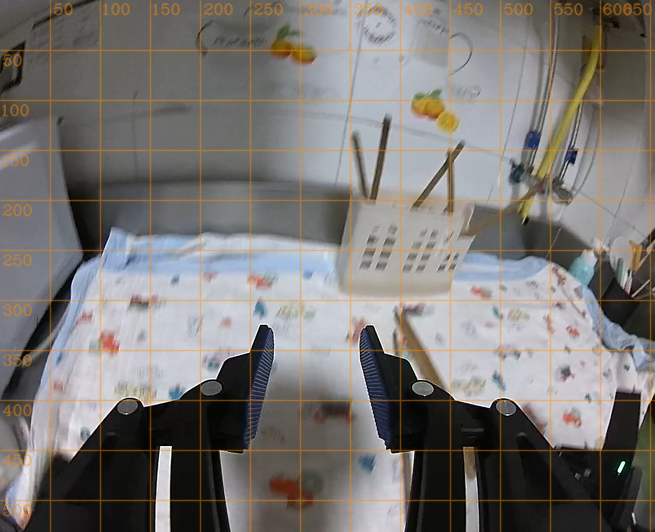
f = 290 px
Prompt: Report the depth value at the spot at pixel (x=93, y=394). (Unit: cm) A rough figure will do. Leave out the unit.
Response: 20

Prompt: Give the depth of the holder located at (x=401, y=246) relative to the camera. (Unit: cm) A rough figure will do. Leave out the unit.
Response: 37

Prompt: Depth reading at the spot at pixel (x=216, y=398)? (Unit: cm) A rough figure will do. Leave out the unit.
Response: 7

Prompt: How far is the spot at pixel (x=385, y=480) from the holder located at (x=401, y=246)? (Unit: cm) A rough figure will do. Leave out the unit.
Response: 28

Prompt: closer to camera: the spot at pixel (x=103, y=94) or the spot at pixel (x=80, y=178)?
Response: spot at pixel (x=103, y=94)

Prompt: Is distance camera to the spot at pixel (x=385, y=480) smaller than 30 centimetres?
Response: Yes.

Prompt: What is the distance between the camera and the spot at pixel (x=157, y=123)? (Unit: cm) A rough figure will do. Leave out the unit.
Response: 33

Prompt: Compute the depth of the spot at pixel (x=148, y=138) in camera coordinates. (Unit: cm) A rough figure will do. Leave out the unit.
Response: 34

